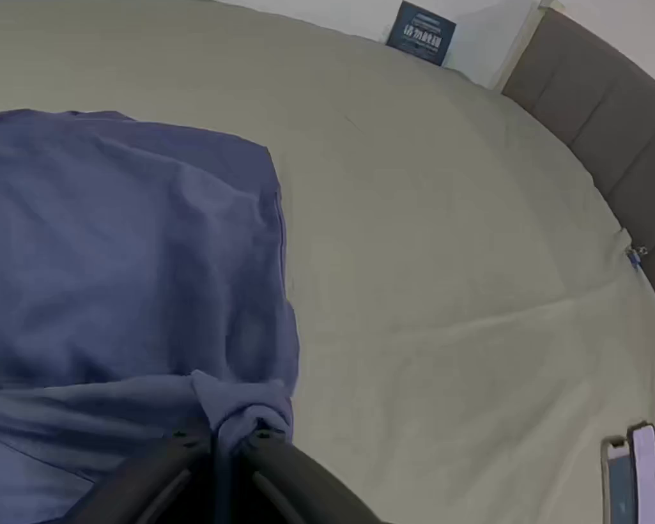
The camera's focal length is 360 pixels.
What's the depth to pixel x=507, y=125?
~67.5cm
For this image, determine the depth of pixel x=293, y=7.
~75.4cm
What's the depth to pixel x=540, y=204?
~48.9cm
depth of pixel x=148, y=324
~16.9cm
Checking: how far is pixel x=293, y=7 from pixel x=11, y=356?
~92.5cm
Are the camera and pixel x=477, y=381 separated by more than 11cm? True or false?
true
